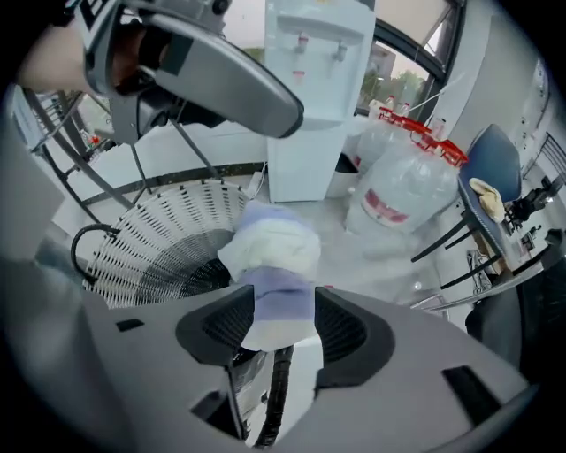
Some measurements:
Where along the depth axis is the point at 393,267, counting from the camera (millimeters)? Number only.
536

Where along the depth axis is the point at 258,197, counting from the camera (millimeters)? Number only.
737

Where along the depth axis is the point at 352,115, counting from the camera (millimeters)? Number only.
358

